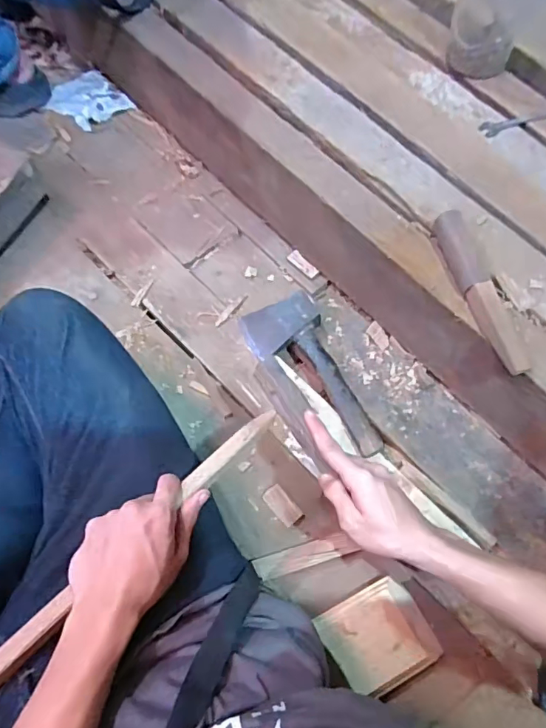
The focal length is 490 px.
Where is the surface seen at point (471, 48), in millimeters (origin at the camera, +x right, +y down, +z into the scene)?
(291, -447, 771)

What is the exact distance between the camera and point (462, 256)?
59.6cm

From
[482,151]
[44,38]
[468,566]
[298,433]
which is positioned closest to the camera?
[468,566]

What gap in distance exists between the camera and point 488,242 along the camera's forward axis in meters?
0.639

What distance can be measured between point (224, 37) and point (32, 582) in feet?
2.672

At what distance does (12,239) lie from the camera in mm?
806

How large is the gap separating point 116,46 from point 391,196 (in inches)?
21.97

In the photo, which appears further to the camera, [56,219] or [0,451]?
[56,219]

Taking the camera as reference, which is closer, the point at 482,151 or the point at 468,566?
the point at 468,566

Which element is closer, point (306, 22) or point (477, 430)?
point (477, 430)

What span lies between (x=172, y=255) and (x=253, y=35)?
36.1 centimetres

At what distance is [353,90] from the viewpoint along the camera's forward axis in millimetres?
797

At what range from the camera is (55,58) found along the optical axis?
1.028 metres

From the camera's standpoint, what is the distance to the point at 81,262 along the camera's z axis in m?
0.809

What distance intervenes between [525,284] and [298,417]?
34.7 cm

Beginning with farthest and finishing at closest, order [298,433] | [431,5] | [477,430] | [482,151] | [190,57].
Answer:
[431,5] → [190,57] → [482,151] → [477,430] → [298,433]

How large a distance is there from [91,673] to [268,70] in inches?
31.60

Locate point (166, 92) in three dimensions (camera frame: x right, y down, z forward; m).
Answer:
(-0.163, -0.417, 0.860)

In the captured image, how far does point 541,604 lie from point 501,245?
44.4 centimetres

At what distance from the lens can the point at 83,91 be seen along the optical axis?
38.10 inches

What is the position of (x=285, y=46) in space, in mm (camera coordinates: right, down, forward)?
(23, -475, 834)

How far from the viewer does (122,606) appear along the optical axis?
36.4 centimetres

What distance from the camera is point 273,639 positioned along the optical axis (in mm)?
402
